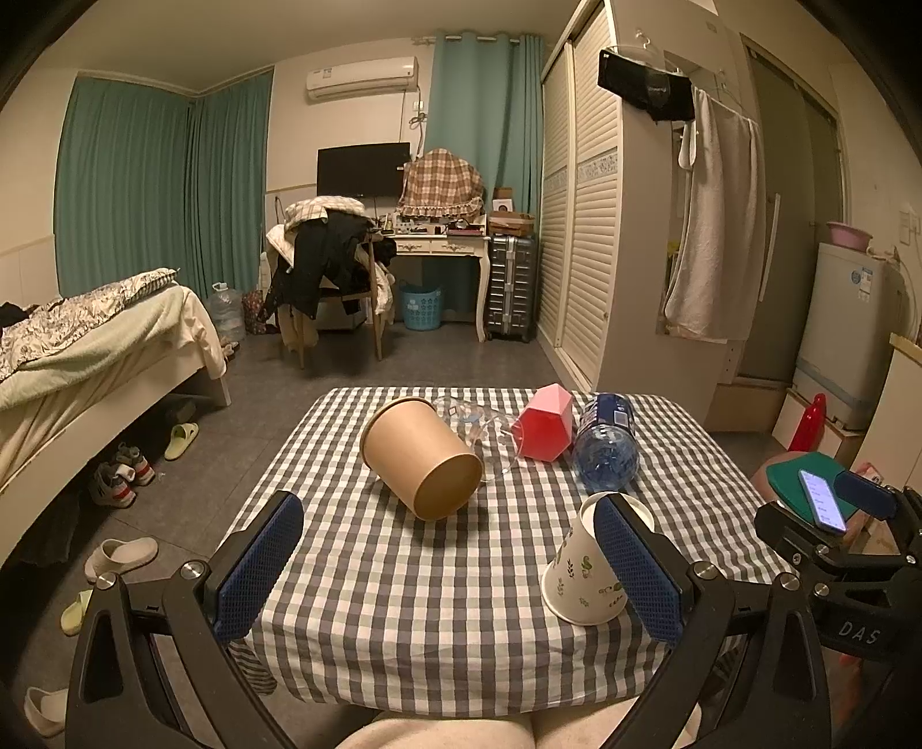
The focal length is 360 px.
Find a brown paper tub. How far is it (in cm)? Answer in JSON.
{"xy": [418, 456], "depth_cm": 28.5}
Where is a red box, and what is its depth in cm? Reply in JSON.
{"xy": [547, 423], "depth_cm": 37.2}
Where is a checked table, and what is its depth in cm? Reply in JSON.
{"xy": [404, 605], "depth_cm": 22.6}
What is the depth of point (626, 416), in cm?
35.4
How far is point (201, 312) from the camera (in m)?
1.23
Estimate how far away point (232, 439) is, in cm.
125.5
